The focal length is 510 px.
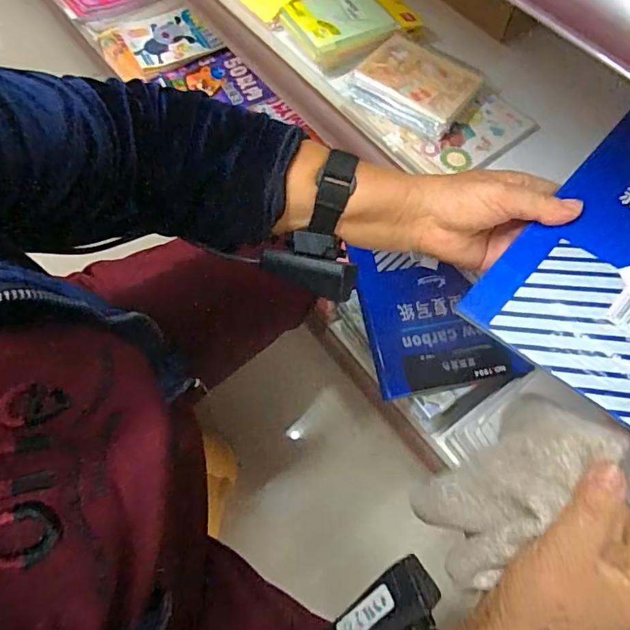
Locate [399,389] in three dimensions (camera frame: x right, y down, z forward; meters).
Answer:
(0.106, 0.090, 0.638)

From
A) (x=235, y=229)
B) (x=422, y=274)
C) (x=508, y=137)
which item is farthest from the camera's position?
(x=422, y=274)

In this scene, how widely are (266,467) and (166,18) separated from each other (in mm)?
853

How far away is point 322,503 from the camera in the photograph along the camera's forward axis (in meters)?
0.840

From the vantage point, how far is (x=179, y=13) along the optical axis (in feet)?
3.129

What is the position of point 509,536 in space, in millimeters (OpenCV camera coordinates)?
(112, 125, 298)

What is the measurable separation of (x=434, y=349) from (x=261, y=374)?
382mm

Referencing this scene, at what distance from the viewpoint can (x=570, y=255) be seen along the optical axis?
339mm

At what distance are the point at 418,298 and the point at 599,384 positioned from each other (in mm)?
385

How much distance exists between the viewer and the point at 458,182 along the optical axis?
351 millimetres

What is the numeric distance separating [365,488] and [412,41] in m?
0.646

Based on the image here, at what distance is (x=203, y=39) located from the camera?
925 mm

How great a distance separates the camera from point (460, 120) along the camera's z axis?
0.527m

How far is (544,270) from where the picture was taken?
339 millimetres

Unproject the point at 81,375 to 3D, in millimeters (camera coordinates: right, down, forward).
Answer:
(-110, 28, 252)

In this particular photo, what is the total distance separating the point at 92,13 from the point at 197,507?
1038 mm

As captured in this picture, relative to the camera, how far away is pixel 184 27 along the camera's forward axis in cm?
93.2

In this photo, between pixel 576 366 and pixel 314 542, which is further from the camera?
pixel 314 542

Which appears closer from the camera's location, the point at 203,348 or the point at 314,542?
the point at 203,348

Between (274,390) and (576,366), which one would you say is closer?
(576,366)

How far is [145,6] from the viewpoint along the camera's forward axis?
101.6 cm

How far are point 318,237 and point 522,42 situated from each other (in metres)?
0.484

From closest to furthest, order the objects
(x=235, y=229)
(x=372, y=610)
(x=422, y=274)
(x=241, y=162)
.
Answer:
(x=372, y=610) → (x=241, y=162) → (x=235, y=229) → (x=422, y=274)
